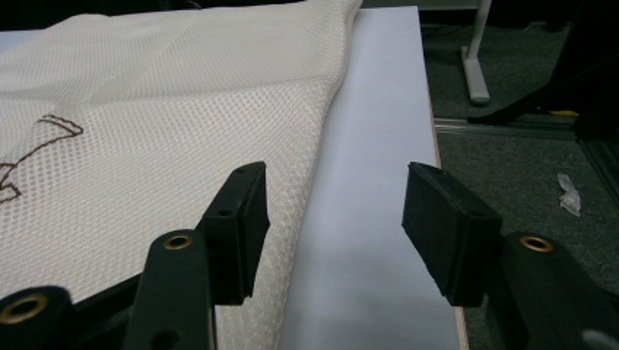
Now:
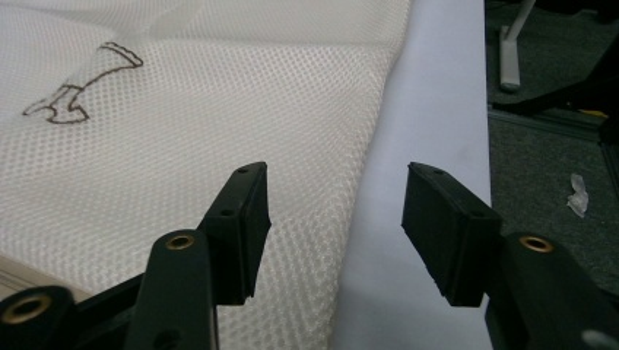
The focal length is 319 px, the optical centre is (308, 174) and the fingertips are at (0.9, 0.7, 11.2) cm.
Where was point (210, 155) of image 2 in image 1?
[147, 214]
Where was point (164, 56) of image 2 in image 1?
[104, 120]
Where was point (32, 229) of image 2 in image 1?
out of view
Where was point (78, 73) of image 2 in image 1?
[12, 150]
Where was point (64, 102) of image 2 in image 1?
out of view
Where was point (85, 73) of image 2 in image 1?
[19, 149]
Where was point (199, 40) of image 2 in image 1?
[138, 100]
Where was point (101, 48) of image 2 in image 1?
[38, 122]
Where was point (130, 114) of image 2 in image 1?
[67, 184]
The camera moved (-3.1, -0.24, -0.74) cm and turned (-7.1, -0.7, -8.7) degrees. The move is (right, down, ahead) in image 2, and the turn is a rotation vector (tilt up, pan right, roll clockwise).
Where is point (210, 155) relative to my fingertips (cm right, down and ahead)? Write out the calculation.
Same point in image 1: (147, 214)
Lens distortion: small
Corrected for the turn = (147, 214) rotated by (7.1, 0.7, 8.7) degrees = (151, 150)
Shift in x = 151 − 210 = -59 px
Pixels from centre = 151 − 308 = -157 px
Depth = (focal length × move right − pixels from centre × move ahead) ÷ shift = (319 × (-3.1) − (-157) × (-0.74)) ÷ (-59) = (-988.9 − 116.18) ÷ (-59) = -1105.08 ÷ (-59) = 18.7 cm
Right of the camera = (x − centre x) × depth ÷ focal length = (210 − 308) × 18.7 ÷ 319 = -5.7 cm
Down from the camera = (y − centre y) × depth ÷ focal length = (155 − 174) × 18.7 ÷ 319 = -1.1 cm
From the fingertips = (right, down, depth) − fingertips = (-5.7, -1.1, 18.7) − (0.9, 0.7, 11.2) = (-6.6, -1.8, 7.5) cm
If I closed now, would that point be between the fingertips? no
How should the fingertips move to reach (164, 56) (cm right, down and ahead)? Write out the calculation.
Same point in image 1: (104, 120)
Lens distortion: small
Corrected for the turn = (104, 120) rotated by (7.1, 0.7, 8.7) degrees = (116, 48)
Shift in x = 116 − 164 = -48 px
Pixels from centre = 116 − 308 = -192 px
Depth = (focal length × move right − pixels from centre × move ahead) ÷ shift = (319 × (-3.1) − (-192) × (-0.74)) ÷ (-48) = (-988.9 − 142.08) ÷ (-48) = -1130.98 ÷ (-48) = 23.6 cm
Right of the camera ≈ -10.8 cm
Down from the camera ≈ -8.8 cm
From the fingertips = (right, down, depth) − fingertips = (-10.8, -8.8, 23.6) − (0.9, 0.7, 11.2) = (-11.7, -9.5, 12.4) cm
If I closed now, would that point be between the fingertips? no
